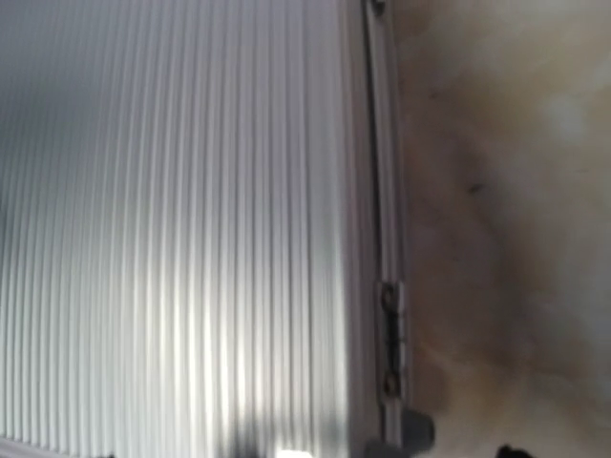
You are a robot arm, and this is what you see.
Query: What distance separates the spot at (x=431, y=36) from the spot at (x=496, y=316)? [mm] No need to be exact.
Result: approx. 101 millimetres
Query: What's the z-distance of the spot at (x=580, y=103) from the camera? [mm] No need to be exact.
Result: approx. 143 millimetres
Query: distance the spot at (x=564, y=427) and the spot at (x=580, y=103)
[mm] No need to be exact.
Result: approx. 103 millimetres
